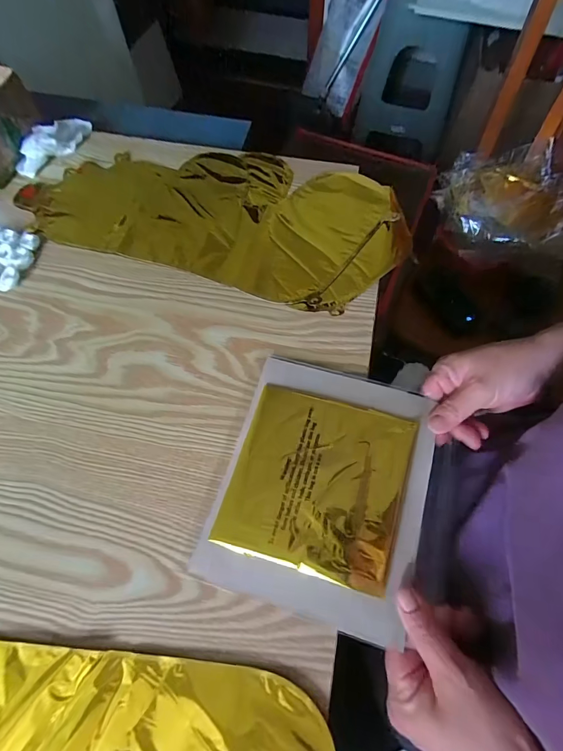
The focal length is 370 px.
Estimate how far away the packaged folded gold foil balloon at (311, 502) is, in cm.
30.9
